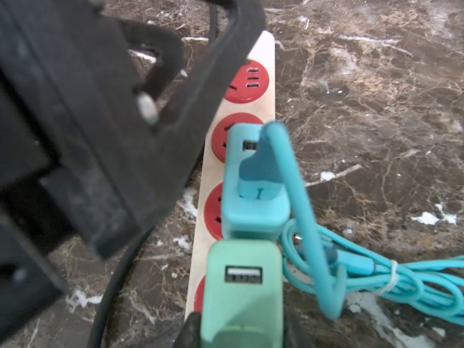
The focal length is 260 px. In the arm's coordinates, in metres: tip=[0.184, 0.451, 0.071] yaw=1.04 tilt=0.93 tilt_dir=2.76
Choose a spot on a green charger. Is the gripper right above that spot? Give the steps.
Green charger: pixel (243, 292)
Going straight down, the gripper lands at: (242, 325)
Gap right in the image ≈ 0.004 m
Gap up in the image ≈ 0.009 m
Image right, in the arm's axes = (cos(yaw), sin(yaw)) = (cos(1.04), sin(1.04)) = (0.506, 0.862)
Image up, in the arm's axes = (-sin(yaw), cos(yaw)) = (-0.862, 0.506)
Move = gap right × image right + gap up × image up = 0.004 × (0.506, 0.862) + 0.009 × (-0.862, 0.506) = (-0.006, 0.008) m
Target = tip + move = (0.184, 0.451) + (-0.006, 0.008) = (0.178, 0.459) m
Distance to move = √((-0.006)² + 0.008²) = 0.010 m
Lined up (within 0.02 m)? 0.010 < 0.02, so yes
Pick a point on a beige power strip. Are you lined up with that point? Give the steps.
Beige power strip: pixel (262, 64)
Going straight down, the gripper lands at: (242, 325)
Gap right in the image ≈ 0.007 m
Gap up in the image ≈ 0.155 m
Image right, in the arm's axes = (cos(yaw), sin(yaw)) = (cos(1.04), sin(1.04)) = (0.506, 0.862)
Image up, in the arm's axes = (-sin(yaw), cos(yaw)) = (-0.862, 0.506)
Move = gap right × image right + gap up × image up = 0.007 × (0.506, 0.862) + 0.155 × (-0.862, 0.506) = (-0.130, 0.084) m
Target = tip + move = (0.184, 0.451) + (-0.130, 0.084) = (0.054, 0.535) m
Distance to move = √((-0.130)² + 0.084²) = 0.155 m
Lined up (within 0.02 m)? 0.155 ≥ 0.02, so no
